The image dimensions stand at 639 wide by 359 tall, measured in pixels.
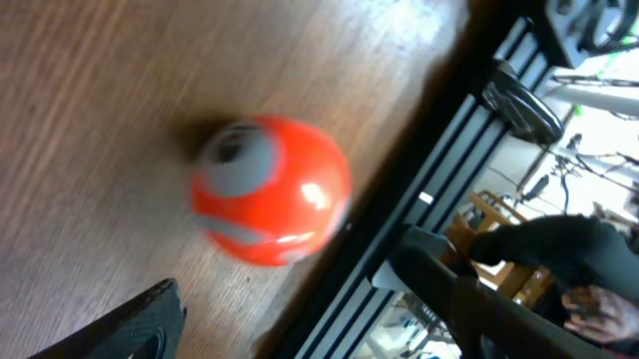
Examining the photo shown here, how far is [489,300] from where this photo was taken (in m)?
0.076

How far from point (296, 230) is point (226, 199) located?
2.5cm

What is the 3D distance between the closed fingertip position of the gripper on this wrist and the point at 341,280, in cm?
10.5

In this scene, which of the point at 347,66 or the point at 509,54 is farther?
the point at 509,54

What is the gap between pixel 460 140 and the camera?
185 mm

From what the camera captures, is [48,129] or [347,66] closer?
[48,129]

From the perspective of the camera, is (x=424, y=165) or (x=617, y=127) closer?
(x=424, y=165)

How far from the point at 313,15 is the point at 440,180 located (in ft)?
0.386

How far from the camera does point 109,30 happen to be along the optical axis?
0.344 feet

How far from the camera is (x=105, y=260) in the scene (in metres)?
0.138

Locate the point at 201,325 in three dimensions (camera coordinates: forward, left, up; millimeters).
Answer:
(180, 67, -81)

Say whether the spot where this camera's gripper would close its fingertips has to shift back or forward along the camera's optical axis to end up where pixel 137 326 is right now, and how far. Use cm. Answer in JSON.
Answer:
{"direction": "back", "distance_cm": 2.2}

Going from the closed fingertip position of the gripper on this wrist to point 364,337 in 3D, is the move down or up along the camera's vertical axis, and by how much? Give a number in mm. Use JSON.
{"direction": "down", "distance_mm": 79}

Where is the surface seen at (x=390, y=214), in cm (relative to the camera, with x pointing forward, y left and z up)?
(18.7, -4.0, -2.0)

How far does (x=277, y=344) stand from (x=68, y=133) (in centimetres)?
17.6

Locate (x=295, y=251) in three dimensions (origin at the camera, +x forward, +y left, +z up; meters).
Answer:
(0.116, 0.009, -0.025)

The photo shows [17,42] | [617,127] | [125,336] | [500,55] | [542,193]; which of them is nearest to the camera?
[125,336]

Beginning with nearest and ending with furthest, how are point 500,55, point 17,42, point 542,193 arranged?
point 17,42, point 500,55, point 542,193

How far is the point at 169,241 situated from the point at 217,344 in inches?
3.28

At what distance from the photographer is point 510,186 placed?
214.1 centimetres

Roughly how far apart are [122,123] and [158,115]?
1.3 cm

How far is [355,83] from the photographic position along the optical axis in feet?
0.519

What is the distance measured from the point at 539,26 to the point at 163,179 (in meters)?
0.203

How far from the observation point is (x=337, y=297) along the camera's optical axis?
0.196m

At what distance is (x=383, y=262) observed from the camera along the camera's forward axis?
0.644 ft

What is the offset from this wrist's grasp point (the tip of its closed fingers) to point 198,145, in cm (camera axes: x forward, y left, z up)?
(4.0, 5.1, 4.9)

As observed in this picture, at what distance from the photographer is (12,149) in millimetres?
106
